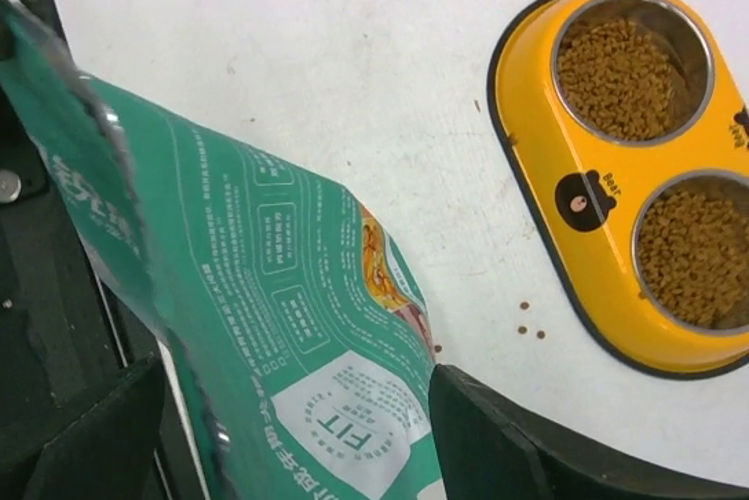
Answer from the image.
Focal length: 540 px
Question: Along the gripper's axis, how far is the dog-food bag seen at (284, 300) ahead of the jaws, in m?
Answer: Roughly 0.07 meters.

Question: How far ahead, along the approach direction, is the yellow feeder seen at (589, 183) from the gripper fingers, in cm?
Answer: Roughly 29 centimeters.

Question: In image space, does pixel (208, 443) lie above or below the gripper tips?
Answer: Below.

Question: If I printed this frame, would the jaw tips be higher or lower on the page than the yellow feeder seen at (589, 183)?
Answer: Lower.

